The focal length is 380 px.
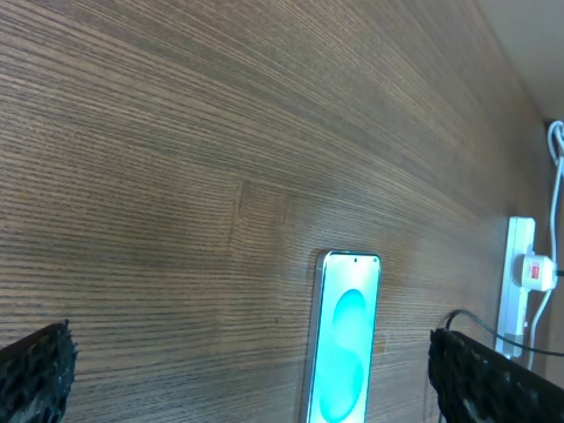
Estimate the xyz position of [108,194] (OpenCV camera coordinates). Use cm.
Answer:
(-7.2, -0.7, 15.3)

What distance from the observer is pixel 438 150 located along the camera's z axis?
0.393 m

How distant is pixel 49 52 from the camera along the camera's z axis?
0.136 metres

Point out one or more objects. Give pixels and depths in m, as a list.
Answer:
- socket (515, 282): 0.570 m
- phone (346, 341): 0.269 m

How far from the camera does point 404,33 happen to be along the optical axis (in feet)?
1.089

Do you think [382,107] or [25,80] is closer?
[25,80]

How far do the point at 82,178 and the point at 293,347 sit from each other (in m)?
0.161

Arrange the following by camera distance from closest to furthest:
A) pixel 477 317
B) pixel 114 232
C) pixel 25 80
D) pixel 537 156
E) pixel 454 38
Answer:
1. pixel 25 80
2. pixel 114 232
3. pixel 454 38
4. pixel 477 317
5. pixel 537 156

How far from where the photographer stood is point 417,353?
0.373m

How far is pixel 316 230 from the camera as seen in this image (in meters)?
0.253

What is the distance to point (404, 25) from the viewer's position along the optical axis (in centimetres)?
33.1

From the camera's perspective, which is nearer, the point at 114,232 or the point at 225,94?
the point at 114,232

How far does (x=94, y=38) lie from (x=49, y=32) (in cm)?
1.6

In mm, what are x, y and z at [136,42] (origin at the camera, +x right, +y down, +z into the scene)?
(-63, -73, 160)

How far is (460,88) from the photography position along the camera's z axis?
0.427 metres

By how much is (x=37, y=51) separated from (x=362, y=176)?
220 mm

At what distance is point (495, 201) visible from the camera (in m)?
0.536

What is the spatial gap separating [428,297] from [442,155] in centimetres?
14.5
